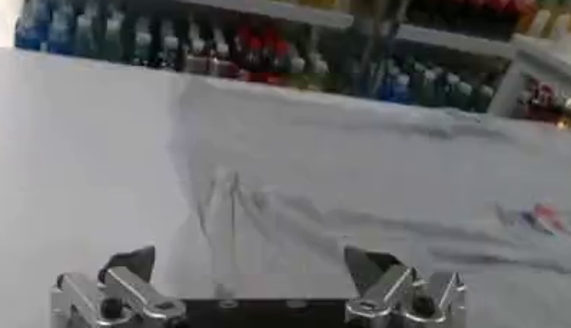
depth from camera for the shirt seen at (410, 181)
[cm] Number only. 43.0
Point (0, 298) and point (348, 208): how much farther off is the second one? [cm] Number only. 15.1
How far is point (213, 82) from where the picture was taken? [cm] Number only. 49.3
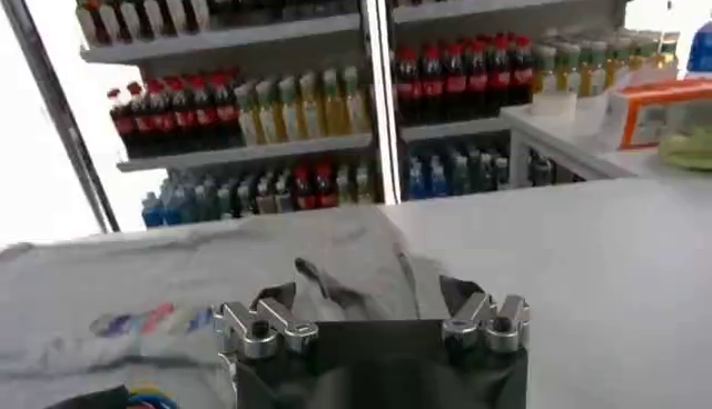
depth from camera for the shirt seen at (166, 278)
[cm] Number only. 40.5
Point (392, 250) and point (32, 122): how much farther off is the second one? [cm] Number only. 145.8
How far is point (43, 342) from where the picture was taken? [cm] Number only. 32.7
